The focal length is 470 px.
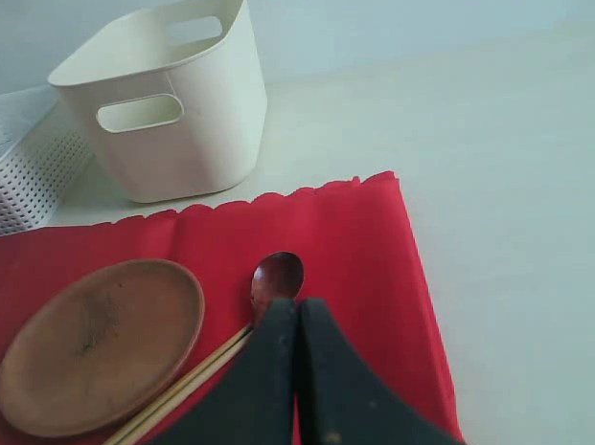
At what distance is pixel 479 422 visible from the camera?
0.260m

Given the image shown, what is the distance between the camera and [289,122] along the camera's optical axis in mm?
577

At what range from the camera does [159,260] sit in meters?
0.395

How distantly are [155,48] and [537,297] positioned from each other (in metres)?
0.534

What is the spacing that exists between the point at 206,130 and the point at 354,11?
308 mm

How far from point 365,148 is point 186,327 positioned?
0.263 metres

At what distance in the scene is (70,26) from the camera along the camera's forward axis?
2.142 ft

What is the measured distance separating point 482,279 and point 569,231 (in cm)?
8.0

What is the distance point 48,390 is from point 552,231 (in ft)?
1.224

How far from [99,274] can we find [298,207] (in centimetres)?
18.1

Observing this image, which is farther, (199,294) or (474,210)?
(474,210)

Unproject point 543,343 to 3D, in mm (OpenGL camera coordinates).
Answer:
(146, -71, -287)

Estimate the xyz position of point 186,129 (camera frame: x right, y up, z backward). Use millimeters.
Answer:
(-102, 86, -432)

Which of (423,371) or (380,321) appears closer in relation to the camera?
(423,371)

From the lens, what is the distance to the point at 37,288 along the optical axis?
422 millimetres

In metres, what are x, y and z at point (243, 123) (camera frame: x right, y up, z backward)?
(-0.055, 0.101, -0.479)

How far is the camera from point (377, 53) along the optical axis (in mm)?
652

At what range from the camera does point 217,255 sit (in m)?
0.403

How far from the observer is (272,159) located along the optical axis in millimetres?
517

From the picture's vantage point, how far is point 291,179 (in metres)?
0.478

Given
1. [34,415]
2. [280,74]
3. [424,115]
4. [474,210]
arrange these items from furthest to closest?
[280,74] > [424,115] > [474,210] > [34,415]

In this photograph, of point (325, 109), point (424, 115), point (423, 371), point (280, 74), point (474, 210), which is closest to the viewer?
point (423, 371)

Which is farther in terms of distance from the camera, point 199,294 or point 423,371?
point 199,294
